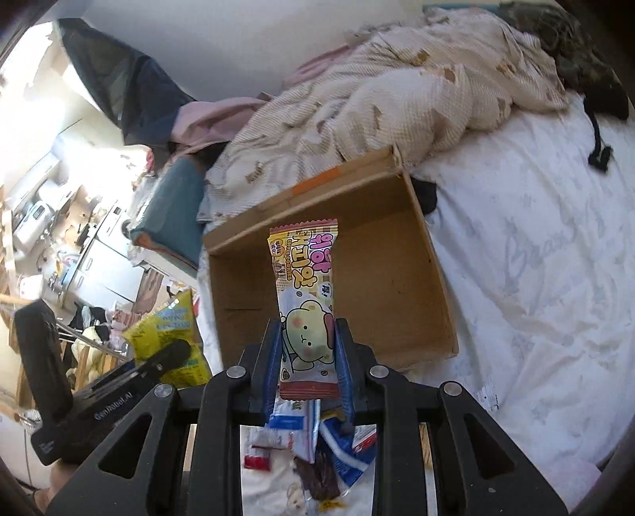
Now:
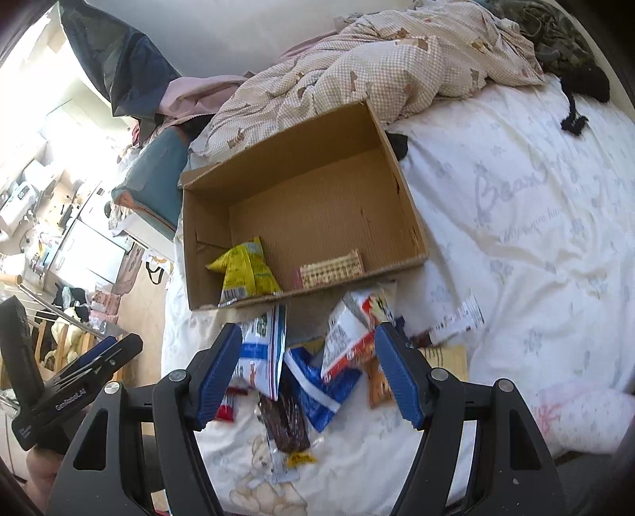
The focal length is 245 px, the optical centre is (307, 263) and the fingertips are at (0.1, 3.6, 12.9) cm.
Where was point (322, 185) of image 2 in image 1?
[351, 250]
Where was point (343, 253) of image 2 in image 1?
[375, 327]
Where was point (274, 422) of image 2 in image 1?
[309, 476]
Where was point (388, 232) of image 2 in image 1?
[418, 305]
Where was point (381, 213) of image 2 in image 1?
[411, 284]
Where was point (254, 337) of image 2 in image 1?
[290, 410]
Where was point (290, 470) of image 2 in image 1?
[321, 512]
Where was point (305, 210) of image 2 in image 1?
[335, 277]
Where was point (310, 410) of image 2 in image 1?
[342, 470]
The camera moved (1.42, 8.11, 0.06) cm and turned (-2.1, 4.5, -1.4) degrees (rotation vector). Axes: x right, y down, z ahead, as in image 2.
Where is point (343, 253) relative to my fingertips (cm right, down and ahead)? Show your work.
In image 1: (375, 327)
Lens distortion: small
Corrected for the turn = (375, 327) rotated by (2.1, -4.5, 1.4) degrees = (353, 318)
Shift in y = 318 - 253 = 65 px
Pixels from centre = 318 - 263 = 55 px
Depth = (focal length × move down - pixels from centre × move ahead) / shift = (245 × 8.11 - 55 × 0.06) / 65 = (1986.95 - 3.3) / 65 = 1983.65 / 65 = 30.5 cm
Right of the camera = (x - centre x) × depth / focal length = (343 - 307) × 30.5 / 245 = 4.5 cm
Down from the camera = (y - centre y) × depth / focal length = (253 - 263) × 30.5 / 245 = -1.2 cm
From the fingertips = (right, down, depth) - fingertips = (4.5, -1.2, 30.5) - (0.1, 3.6, 12.9) = (4.4, -4.8, 17.6) cm
Between the fingers? no
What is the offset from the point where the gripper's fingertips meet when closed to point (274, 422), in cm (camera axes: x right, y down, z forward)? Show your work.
In image 1: (309, 476)
Lens distortion: too large to triangulate
Depth ≈ 22.7 cm
Right of the camera ≈ -3.6 cm
Down from the camera ≈ 17.4 cm
From the fingertips = (right, down, depth) - fingertips = (-3.6, 17.4, 22.7) - (0.1, 3.6, 12.9) = (-3.7, 13.8, 9.8) cm
Between the fingers? no
